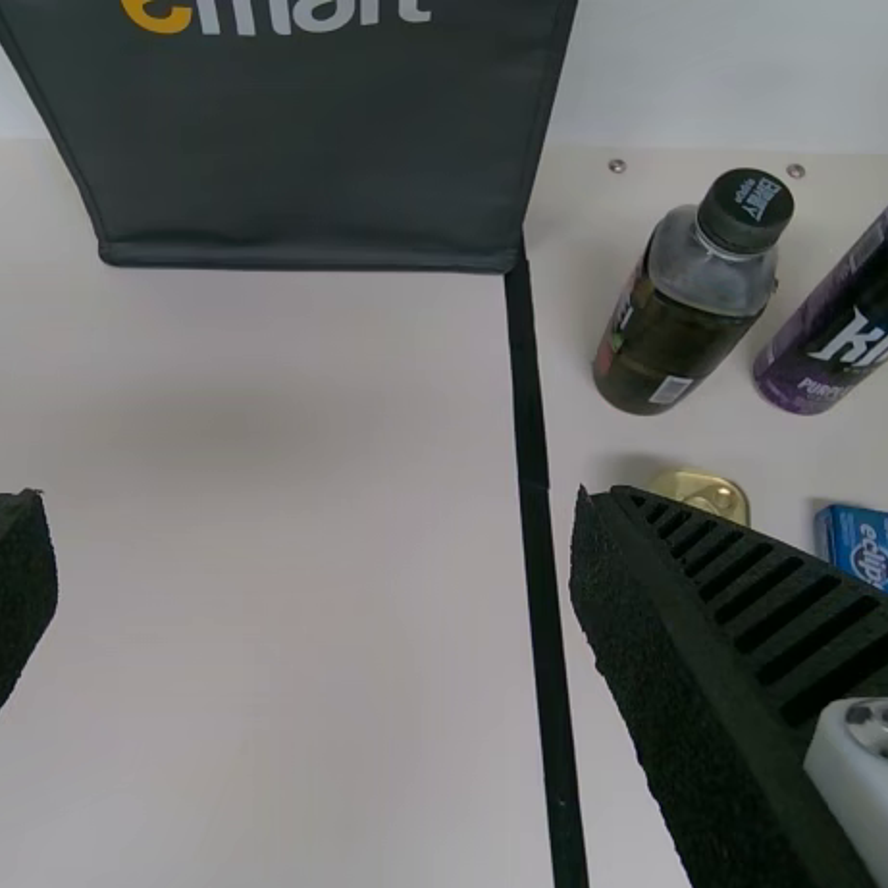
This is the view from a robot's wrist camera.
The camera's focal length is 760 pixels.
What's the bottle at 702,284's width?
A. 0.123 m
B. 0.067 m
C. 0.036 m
B.
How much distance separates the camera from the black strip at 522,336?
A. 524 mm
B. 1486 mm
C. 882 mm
A.
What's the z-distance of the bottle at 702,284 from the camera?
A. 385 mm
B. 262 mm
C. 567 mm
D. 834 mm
A.
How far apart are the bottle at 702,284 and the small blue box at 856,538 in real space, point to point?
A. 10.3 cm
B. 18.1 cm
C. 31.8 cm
B.
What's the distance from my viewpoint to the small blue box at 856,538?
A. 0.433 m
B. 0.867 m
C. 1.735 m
A.
